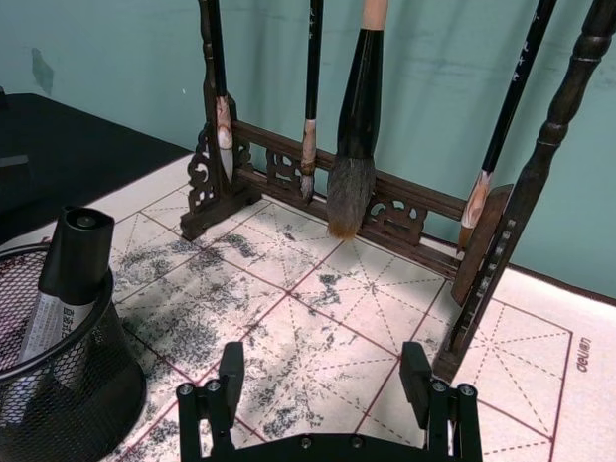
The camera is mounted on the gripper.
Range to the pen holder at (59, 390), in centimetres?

Approx. 17.8 cm.

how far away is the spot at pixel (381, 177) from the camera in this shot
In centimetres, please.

Approx. 26.9 cm.

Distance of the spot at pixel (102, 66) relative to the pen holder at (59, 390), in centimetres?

Approx. 51.2 cm.

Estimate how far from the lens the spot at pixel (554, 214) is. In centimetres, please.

Approx. 32.0 cm.

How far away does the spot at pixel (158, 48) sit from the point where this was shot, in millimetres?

Approx. 475 mm.

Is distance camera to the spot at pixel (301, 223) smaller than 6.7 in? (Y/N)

N.

